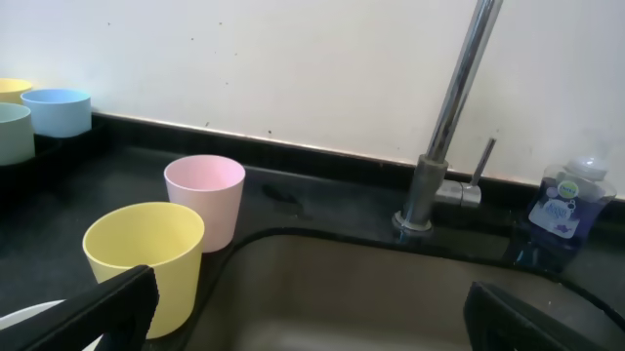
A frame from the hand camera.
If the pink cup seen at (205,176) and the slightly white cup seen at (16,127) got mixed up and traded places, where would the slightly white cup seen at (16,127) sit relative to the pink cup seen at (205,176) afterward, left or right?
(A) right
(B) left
(A)
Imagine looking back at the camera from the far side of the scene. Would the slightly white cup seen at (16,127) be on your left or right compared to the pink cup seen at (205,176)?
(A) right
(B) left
(A)
